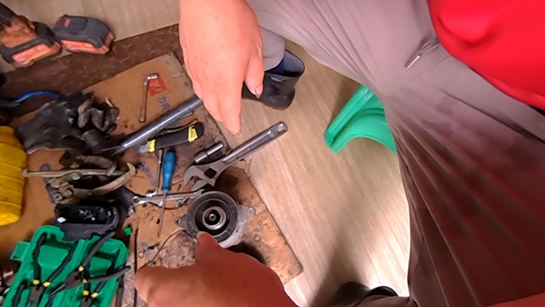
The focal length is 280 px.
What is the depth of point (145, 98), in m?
0.732
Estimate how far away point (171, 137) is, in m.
0.690
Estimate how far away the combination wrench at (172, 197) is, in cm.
65.5
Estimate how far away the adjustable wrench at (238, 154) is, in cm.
69.7
